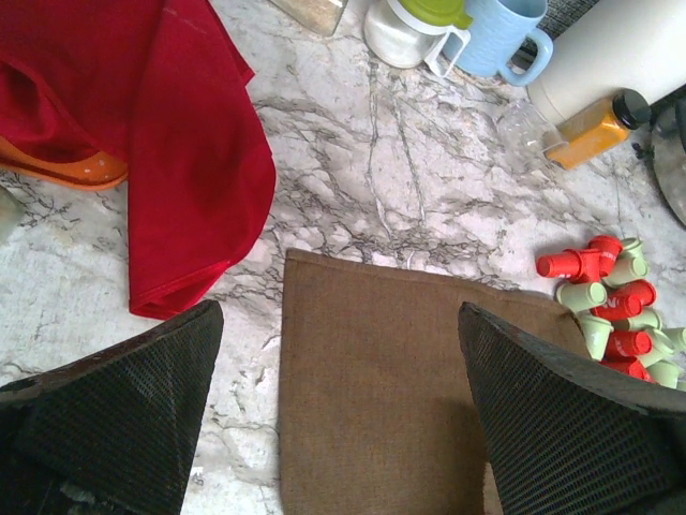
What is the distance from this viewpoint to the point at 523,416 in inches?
3.62

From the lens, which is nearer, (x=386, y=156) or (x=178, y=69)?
(x=178, y=69)

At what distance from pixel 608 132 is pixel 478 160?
145mm

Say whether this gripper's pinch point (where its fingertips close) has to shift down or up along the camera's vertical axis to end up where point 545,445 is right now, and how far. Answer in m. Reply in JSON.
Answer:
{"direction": "down", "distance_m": 0.019}

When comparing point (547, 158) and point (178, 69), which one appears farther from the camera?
point (547, 158)

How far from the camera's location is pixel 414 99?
476 millimetres

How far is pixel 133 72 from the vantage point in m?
0.33

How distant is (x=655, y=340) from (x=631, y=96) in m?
0.27

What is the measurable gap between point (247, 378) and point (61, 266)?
15.9 centimetres

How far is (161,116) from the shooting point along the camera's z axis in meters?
0.32

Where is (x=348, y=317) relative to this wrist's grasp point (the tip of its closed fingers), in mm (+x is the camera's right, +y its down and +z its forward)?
(12, 34, 225)

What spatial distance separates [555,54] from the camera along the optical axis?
0.51 meters

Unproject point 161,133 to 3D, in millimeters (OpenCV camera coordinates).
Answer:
(-138, -96, 318)

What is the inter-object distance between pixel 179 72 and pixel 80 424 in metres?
0.32

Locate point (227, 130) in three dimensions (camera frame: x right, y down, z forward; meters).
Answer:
(-0.089, -0.099, 0.322)

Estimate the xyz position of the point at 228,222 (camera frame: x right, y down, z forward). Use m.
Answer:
(-0.091, -0.029, 0.334)

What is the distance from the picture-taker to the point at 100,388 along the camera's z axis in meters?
0.08

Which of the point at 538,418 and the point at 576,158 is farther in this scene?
the point at 576,158

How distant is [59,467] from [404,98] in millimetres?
473

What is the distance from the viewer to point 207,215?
330mm

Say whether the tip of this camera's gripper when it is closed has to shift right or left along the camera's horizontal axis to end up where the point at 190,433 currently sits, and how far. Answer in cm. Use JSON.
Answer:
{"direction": "left", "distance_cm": 3.7}

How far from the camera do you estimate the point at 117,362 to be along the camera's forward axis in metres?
0.09

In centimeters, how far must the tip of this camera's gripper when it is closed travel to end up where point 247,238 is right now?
20.7

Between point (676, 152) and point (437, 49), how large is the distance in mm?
367

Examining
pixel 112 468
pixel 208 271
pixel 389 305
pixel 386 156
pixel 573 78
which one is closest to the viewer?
pixel 112 468

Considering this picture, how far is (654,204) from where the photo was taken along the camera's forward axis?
596mm

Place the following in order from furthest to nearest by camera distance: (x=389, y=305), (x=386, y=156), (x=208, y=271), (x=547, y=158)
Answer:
(x=547, y=158)
(x=386, y=156)
(x=389, y=305)
(x=208, y=271)
